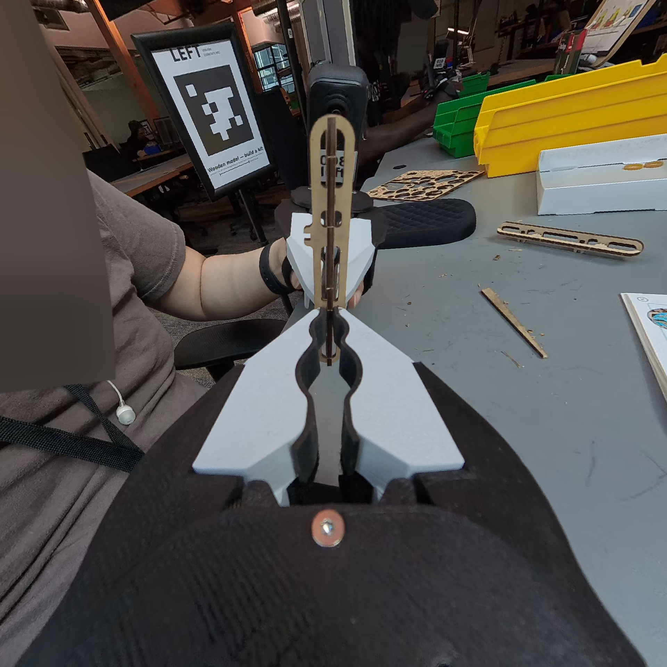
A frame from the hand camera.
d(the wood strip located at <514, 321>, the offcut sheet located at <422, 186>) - 42.7 cm
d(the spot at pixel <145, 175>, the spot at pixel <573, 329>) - 290.9 cm
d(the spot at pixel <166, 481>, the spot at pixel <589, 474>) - 19.9 cm
